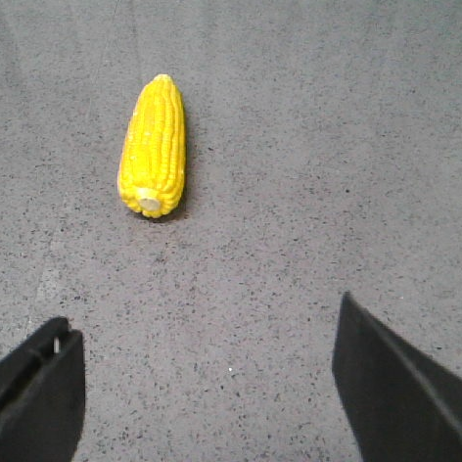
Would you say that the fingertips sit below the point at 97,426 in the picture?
No.
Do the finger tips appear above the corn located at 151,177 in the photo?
No.
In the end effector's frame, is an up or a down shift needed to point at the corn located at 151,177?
To aim directly at the corn located at 151,177, the end effector must shift, in its own frame, down.
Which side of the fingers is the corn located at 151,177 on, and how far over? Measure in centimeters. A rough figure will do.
4 cm left to line up with the corn located at 151,177.
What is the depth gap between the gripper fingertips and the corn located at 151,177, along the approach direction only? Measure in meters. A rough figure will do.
Approx. 0.25 m.
